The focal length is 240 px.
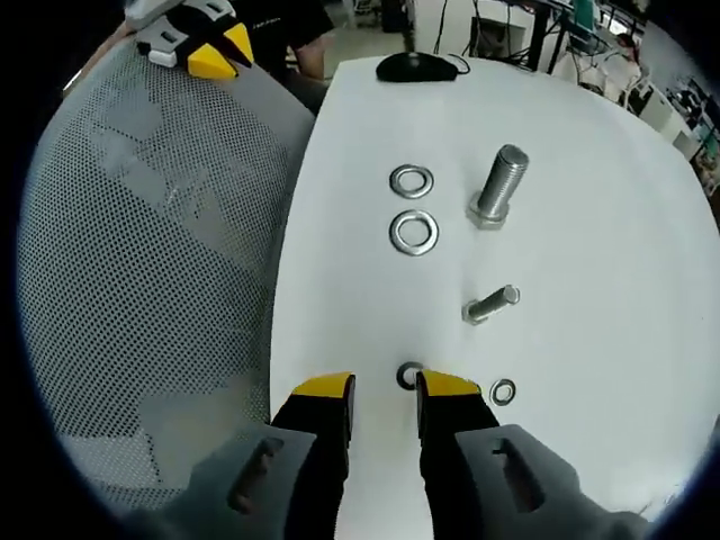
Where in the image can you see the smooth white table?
[608, 203]

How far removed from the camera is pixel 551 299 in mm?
137

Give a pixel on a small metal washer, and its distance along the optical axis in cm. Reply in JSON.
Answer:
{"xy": [410, 375], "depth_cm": 13.7}

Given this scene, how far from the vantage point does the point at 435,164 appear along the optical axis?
186 millimetres

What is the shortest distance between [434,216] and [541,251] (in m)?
0.089

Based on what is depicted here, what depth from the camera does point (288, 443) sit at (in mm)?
53

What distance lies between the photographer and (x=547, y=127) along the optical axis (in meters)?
0.191

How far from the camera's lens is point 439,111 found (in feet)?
0.696

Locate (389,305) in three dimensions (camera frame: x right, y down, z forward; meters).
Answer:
(0.010, 0.024, 0.153)

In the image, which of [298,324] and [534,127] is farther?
[534,127]

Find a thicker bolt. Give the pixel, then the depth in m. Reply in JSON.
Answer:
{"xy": [498, 186], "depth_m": 0.122}

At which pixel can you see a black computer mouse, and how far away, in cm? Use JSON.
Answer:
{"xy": [416, 66], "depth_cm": 22.0}

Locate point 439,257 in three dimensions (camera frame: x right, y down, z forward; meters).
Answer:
(0.044, -0.008, 0.159)

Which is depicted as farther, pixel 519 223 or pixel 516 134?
pixel 516 134

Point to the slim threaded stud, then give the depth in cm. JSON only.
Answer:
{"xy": [491, 304], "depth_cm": 10.5}

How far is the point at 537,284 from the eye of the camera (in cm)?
14.2

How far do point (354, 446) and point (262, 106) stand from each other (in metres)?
0.315

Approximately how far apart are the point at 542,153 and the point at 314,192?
0.762 feet

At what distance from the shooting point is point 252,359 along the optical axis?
0.186 meters

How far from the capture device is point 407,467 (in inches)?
4.55

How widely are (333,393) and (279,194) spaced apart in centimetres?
20.9
